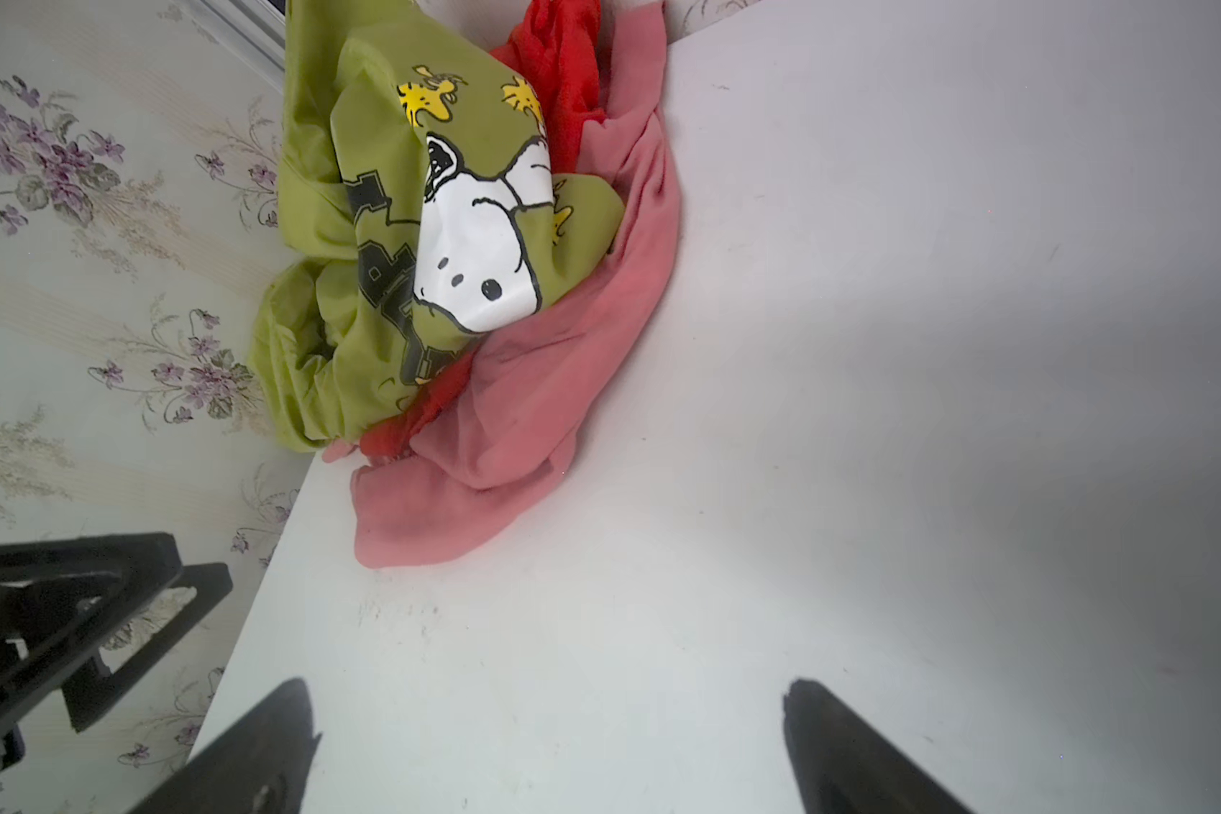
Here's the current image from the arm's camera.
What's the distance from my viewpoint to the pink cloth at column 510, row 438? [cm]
Maybe 25.5 cm.
